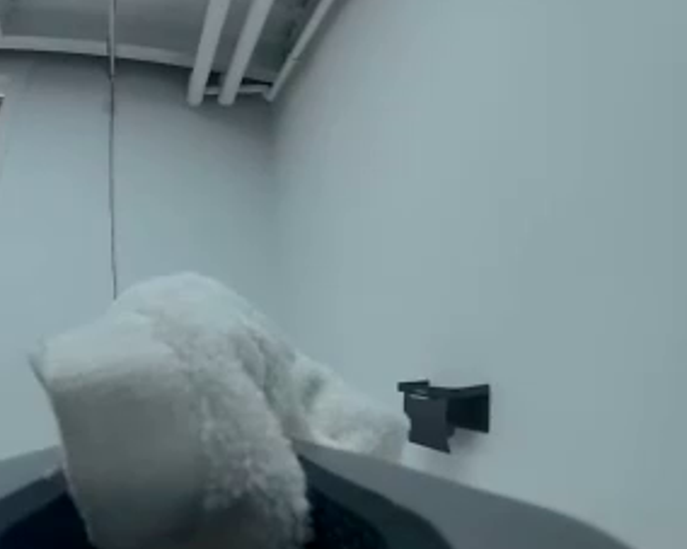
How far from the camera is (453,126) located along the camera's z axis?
2.906ft

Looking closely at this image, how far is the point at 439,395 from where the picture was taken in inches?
29.43

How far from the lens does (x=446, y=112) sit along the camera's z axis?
2.958ft

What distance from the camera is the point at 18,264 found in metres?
1.168

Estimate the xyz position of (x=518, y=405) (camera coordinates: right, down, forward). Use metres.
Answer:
(0.345, 0.242, 0.709)

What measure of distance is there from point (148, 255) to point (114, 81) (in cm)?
103.8

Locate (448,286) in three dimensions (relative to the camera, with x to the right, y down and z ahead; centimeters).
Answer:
(24.4, 2.8, 89.3)

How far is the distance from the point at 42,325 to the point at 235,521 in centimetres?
168.9

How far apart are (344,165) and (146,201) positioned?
959 mm

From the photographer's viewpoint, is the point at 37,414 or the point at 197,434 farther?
the point at 37,414

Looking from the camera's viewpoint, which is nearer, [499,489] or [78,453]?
[78,453]

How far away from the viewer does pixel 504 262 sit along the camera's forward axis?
77.2 cm

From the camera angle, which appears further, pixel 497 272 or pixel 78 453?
pixel 497 272

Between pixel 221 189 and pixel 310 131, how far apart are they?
1.816 feet

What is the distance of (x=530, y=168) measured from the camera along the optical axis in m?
0.721

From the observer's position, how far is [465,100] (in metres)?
0.849

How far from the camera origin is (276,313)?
170.0 centimetres

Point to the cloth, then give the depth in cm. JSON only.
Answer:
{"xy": [175, 470], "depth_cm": 6.1}
